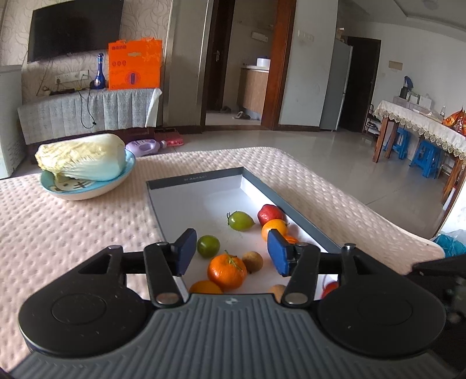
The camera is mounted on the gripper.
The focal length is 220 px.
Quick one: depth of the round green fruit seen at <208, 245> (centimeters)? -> 23.7
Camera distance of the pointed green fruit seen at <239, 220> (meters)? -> 0.283
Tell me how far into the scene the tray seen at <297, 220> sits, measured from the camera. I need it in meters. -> 0.281
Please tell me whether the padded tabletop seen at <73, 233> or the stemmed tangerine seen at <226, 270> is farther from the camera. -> padded tabletop
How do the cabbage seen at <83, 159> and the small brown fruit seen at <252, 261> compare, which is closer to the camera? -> small brown fruit
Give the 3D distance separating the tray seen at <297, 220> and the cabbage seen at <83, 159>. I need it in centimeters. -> 35.7
